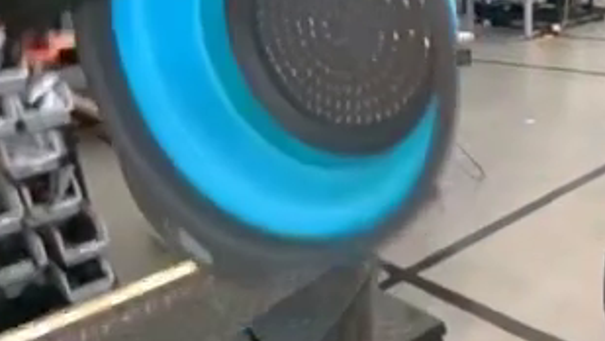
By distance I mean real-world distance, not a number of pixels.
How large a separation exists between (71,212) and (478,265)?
1.476m

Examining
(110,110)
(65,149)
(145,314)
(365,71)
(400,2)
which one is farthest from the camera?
(65,149)

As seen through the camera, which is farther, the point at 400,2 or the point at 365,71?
the point at 365,71

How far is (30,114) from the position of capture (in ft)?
7.042

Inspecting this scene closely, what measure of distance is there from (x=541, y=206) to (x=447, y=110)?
2.850m

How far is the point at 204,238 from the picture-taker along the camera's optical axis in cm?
33.5

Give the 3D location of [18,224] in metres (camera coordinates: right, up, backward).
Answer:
(-0.867, -0.168, -2.182)

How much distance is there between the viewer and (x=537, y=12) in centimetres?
560.7

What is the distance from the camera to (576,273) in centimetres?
228.6

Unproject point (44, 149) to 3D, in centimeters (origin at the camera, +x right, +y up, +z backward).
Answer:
(-79.3, 6.6, -217.8)

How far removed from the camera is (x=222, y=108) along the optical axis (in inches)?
13.66

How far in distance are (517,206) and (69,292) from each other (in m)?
1.902

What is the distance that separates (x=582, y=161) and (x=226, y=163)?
11.043 feet

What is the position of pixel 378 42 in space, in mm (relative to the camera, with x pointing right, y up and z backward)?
(37, 61, -298)

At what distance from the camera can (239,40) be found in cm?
34.2

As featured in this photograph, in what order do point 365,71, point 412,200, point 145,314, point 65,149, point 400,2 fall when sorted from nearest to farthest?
1. point 412,200
2. point 400,2
3. point 365,71
4. point 145,314
5. point 65,149

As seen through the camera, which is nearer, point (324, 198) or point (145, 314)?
point (324, 198)

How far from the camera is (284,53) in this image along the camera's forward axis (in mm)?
334

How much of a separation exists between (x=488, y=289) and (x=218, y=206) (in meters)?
2.128

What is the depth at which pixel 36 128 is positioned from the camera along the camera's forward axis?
2.157 meters

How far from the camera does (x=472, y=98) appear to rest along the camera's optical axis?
4787 mm

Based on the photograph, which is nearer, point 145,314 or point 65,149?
point 145,314

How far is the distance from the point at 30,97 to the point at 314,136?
2011 mm
